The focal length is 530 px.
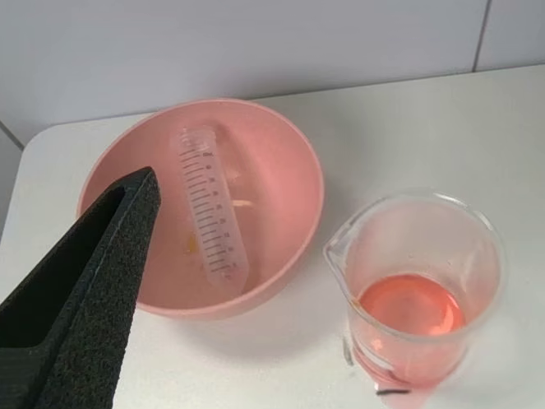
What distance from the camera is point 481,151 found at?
0.393 metres

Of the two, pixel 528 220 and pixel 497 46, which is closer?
pixel 528 220

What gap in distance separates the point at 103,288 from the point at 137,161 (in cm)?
28.7

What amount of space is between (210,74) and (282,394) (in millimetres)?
248

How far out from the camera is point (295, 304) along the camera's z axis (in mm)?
362

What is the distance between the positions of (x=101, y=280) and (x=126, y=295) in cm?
1.2

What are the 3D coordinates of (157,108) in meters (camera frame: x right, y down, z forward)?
(-0.095, -0.081, 0.459)

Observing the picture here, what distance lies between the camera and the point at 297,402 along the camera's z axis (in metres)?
0.328

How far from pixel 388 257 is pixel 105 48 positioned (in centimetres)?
25.4

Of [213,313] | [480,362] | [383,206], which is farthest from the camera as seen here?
[480,362]

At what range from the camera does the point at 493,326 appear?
0.328 meters

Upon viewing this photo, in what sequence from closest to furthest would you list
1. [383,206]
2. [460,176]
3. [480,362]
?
[383,206], [480,362], [460,176]

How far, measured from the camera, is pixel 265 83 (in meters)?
0.441

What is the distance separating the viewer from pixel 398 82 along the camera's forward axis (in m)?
0.440

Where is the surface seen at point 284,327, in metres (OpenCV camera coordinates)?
(0.009, 0.082, 0.355)

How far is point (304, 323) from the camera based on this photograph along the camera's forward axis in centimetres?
35.3

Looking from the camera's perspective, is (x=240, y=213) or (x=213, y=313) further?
(x=240, y=213)

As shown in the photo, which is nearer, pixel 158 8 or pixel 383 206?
pixel 383 206

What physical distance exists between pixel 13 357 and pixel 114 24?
350mm

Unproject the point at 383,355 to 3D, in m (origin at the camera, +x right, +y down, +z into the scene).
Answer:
(0.070, 0.094, 0.325)

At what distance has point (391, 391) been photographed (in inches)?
12.59

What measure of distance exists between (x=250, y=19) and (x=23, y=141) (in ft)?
0.793

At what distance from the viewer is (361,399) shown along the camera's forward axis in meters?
0.322
